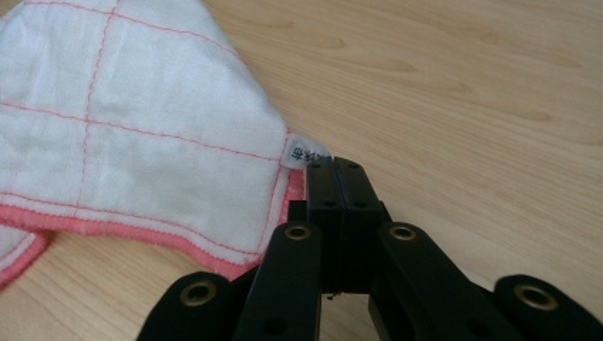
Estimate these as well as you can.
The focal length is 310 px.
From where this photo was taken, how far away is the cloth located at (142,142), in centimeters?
It's about 13.8 cm away.
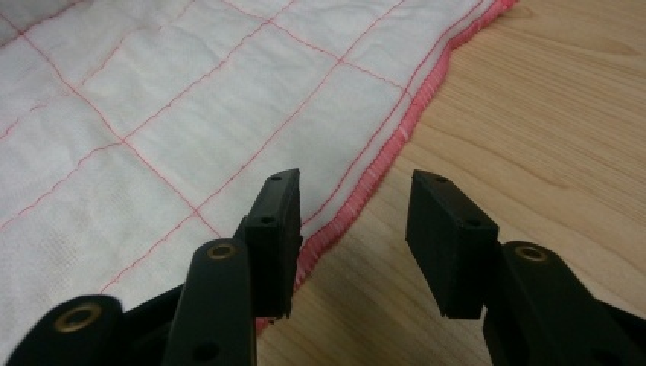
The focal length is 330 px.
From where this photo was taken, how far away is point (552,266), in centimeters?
It's about 6.1 cm away.
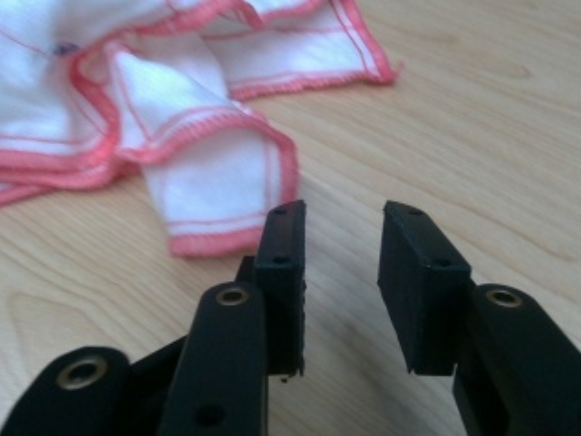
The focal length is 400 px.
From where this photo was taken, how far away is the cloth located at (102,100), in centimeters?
It's about 15.5 cm away.
